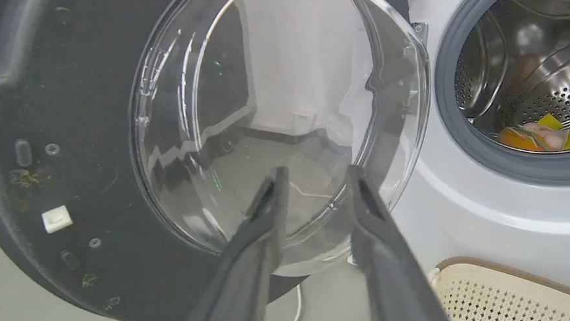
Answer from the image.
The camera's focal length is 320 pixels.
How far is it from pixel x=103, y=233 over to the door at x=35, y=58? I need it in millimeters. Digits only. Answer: 120
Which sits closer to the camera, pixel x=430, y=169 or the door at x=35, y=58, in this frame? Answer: door at x=35, y=58
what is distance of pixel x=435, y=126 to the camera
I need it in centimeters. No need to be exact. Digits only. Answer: 51
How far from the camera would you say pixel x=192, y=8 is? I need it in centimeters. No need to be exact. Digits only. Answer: 22
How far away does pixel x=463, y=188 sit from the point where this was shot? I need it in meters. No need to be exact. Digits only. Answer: 0.53
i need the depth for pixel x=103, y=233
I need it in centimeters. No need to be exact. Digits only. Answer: 24
